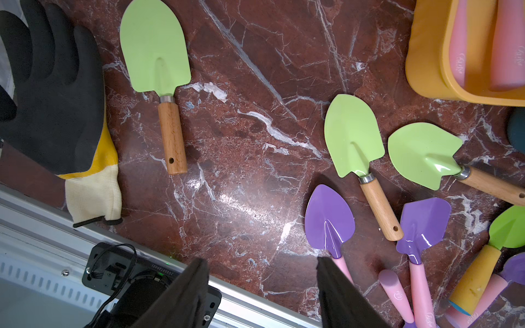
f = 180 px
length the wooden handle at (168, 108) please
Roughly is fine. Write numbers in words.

Eight centimetres.

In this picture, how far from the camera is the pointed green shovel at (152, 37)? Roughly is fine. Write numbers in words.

Twenty-two centimetres.

